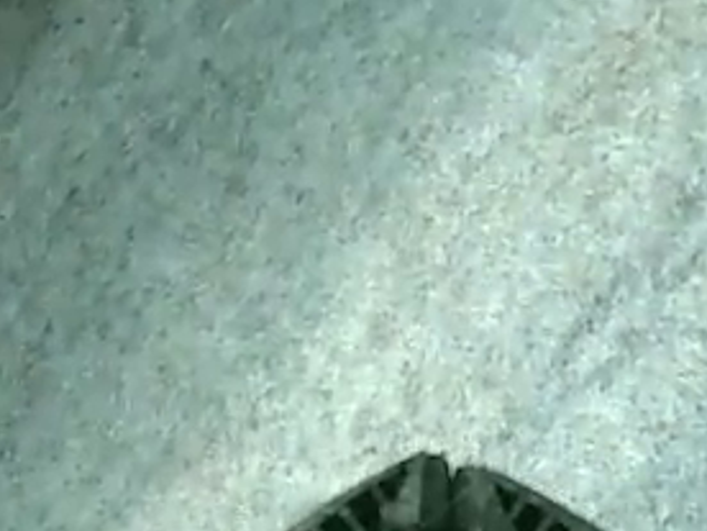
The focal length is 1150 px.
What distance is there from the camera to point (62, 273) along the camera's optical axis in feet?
0.919

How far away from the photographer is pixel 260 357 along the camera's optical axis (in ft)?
0.769

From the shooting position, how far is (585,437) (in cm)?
18.7

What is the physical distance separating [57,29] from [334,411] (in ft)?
0.504

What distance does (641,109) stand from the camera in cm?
20.5

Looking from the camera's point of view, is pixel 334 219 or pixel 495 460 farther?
pixel 334 219

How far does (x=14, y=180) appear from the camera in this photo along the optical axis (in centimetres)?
30.5

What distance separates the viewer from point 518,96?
8.75 inches

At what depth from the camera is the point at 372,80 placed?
247mm

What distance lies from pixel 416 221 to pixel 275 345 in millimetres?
37

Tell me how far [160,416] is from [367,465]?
5.4 cm

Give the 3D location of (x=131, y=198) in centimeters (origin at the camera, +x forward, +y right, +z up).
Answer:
(27.7, -5.0, 1.5)

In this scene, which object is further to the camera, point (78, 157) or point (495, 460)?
point (78, 157)

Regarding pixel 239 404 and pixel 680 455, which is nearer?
pixel 680 455

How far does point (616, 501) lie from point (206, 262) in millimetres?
111

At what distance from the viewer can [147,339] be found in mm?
255

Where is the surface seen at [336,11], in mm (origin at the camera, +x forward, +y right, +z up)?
(262, -3, 56)

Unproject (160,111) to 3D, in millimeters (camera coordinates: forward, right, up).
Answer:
(284, -45, 36)

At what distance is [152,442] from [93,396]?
0.023 meters

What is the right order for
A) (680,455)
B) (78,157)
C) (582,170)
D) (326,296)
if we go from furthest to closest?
1. (78,157)
2. (326,296)
3. (582,170)
4. (680,455)

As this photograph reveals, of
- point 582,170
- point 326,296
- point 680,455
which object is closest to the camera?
point 680,455

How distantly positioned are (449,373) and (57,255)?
0.116 meters

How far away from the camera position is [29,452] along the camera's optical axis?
26.2cm
